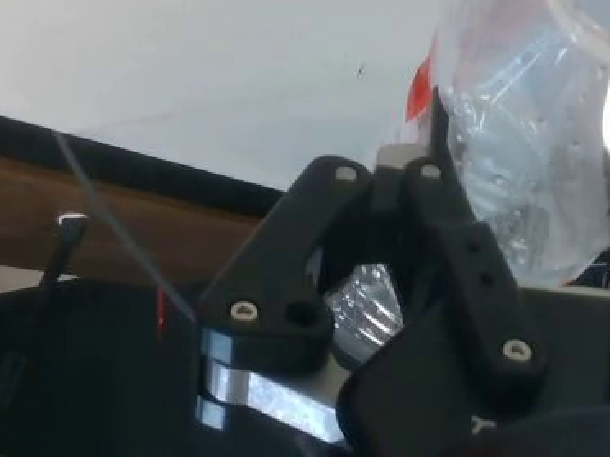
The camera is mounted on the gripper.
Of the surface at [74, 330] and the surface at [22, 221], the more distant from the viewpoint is the surface at [74, 330].
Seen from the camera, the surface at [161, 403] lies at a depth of 1.54 m.
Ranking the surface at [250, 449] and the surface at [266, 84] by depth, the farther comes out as the surface at [250, 449].
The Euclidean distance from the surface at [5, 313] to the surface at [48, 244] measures 0.49 m.
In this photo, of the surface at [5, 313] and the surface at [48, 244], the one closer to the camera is the surface at [48, 244].
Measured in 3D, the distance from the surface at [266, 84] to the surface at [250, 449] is 0.90 m.
